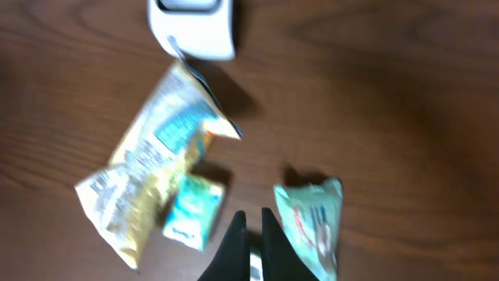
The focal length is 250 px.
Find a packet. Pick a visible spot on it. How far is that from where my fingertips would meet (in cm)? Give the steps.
Where the fingertips would meet: at (246, 232), depth ≈ 9.5 cm
Packet: at (123, 193), depth ≈ 23.6 cm
Ahead = object depth - fingertip depth = 23.6 - 9.5 = 14.1 cm
Right of the fingertips ≈ -11.5 cm
Down from the fingertips ≈ 1.6 cm
Straight-line distance = √(ahead² + right² + down²) = √(14.1² + (-11.5)² + 1.6²) = 18.3 cm
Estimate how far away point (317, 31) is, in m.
0.309
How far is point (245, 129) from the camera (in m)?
0.307
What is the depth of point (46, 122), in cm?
33.4
